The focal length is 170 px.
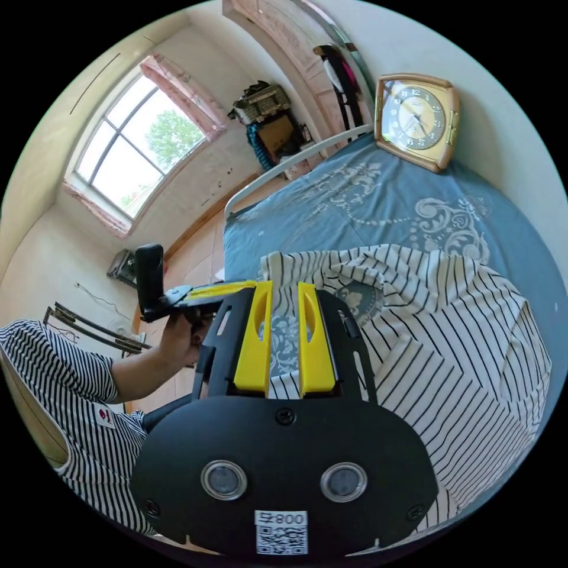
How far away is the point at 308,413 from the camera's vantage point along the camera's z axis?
0.148 feet

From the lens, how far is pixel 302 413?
45 mm
